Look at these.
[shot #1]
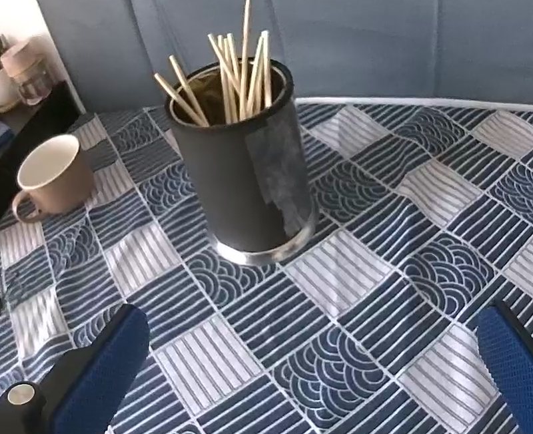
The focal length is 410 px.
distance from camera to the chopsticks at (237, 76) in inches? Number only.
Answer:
13.9
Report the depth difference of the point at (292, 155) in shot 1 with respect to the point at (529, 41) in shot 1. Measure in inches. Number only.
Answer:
-2.3
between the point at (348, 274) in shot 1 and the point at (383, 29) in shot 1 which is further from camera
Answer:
point at (383, 29) in shot 1
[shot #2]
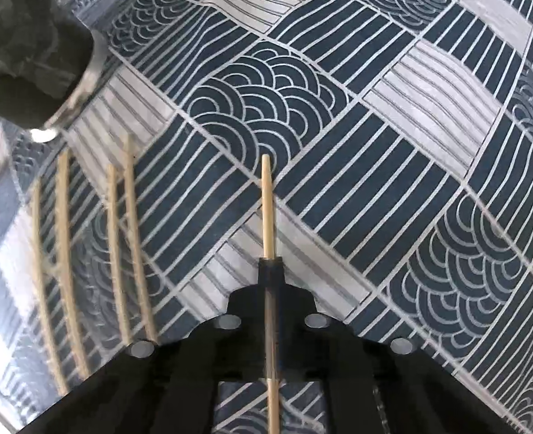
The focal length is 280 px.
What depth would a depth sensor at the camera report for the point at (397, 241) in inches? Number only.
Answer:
4.9
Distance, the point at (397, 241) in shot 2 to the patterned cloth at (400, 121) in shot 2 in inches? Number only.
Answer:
2.5
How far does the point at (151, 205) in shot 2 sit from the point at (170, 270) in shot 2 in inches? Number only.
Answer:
1.5
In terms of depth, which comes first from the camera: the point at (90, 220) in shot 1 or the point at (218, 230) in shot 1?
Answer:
point at (218, 230) in shot 1
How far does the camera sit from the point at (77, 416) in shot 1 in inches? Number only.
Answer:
2.9
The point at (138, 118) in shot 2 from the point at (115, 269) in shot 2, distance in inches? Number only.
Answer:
3.7
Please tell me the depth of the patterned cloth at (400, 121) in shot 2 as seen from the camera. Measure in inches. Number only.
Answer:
5.1
